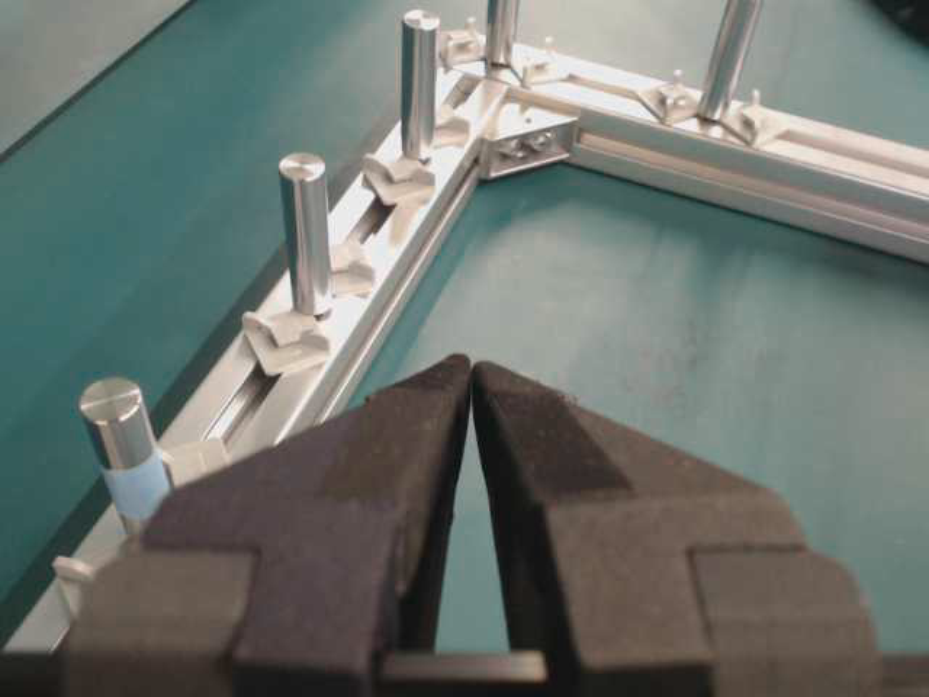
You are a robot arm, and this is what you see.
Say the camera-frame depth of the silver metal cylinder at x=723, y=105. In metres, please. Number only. 0.357
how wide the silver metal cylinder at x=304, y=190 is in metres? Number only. 0.012
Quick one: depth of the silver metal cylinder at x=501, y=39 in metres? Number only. 0.381
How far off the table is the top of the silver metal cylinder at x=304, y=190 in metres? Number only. 0.079
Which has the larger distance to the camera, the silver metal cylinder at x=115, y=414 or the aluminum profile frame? aluminum profile frame
